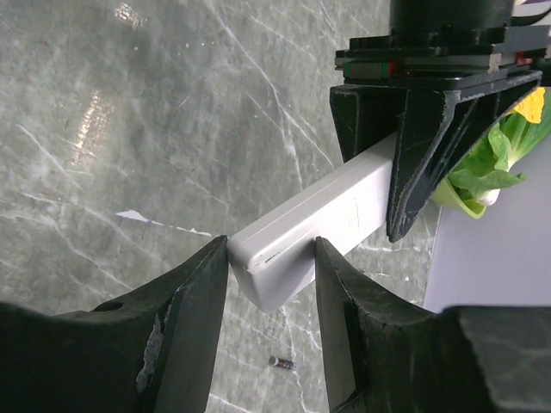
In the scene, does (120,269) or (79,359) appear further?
(120,269)

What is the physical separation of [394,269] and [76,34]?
0.523m

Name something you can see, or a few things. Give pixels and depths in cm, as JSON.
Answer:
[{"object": "remote", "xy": [323, 216], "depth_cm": 14.7}]

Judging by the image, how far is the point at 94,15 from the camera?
23.3cm

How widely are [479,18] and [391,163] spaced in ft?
0.236

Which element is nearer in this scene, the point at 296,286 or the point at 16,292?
the point at 296,286

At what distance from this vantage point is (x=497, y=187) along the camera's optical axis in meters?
0.483

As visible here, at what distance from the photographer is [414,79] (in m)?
0.142

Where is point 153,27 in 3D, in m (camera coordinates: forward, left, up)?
(0.262, 0.100, 0.138)

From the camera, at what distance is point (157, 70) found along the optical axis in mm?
267

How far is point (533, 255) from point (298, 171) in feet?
1.586

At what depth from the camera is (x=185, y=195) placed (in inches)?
11.51

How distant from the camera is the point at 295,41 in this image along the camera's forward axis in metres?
0.367

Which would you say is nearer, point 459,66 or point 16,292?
point 459,66

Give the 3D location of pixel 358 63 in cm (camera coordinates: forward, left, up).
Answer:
(16.5, -3.7, 6.9)

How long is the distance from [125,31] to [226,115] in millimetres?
104

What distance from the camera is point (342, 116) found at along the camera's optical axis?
18.3 cm

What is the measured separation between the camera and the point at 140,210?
267 millimetres
